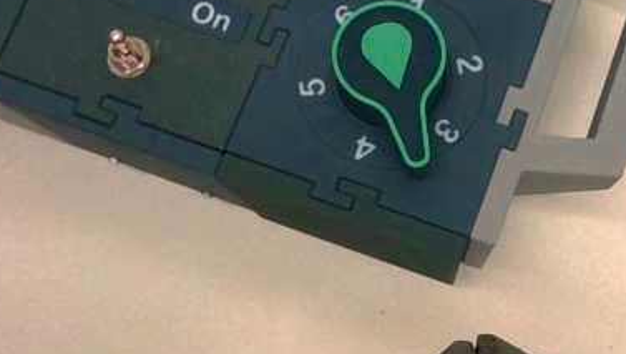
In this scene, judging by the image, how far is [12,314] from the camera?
369mm

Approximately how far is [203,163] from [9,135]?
0.521 ft

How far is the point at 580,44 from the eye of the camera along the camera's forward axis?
0.351 m

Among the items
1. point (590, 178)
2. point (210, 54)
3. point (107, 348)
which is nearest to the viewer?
point (590, 178)

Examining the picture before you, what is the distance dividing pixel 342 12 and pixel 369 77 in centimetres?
4.3

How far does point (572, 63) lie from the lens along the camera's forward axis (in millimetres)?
350

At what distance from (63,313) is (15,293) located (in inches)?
1.05

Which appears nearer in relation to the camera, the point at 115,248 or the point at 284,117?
the point at 284,117

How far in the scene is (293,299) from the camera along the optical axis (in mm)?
347

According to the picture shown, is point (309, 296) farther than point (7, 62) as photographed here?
Yes

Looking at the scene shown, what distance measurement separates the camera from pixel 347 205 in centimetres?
26.6

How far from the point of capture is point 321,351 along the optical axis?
33.8 centimetres

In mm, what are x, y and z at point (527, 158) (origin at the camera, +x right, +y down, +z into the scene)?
(81, -7, 260)

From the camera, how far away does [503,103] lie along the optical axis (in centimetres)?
26.5

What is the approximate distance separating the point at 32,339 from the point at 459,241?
22.5cm

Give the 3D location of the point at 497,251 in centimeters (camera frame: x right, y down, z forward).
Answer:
(9.0, 3.6, 33.5)

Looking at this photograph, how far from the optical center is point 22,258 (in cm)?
37.5

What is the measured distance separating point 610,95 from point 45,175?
277mm

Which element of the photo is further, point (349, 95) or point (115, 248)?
point (115, 248)

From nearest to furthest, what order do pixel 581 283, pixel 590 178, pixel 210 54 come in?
pixel 590 178, pixel 210 54, pixel 581 283

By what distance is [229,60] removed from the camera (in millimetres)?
289

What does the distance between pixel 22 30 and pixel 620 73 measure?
236 mm

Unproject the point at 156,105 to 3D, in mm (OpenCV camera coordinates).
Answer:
(-58, -27, 289)
